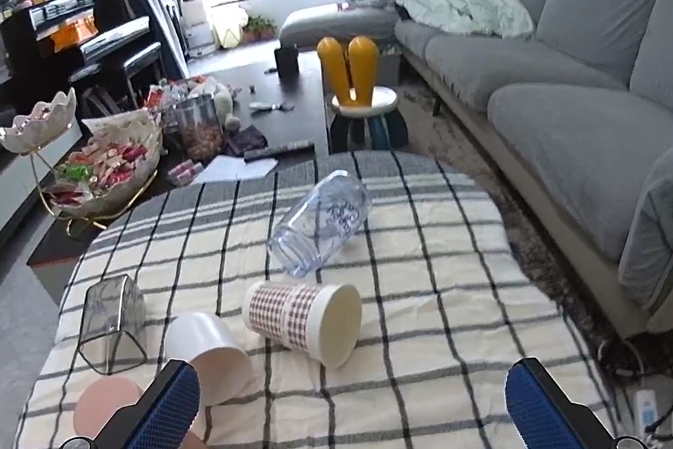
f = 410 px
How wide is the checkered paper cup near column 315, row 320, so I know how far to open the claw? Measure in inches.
Approx. 2.2 in.
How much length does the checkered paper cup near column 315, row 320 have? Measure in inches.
Approx. 4.1 in.
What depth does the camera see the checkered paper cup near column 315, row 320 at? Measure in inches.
Approx. 12.2 in.
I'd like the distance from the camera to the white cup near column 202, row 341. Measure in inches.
Approx. 11.8 in.
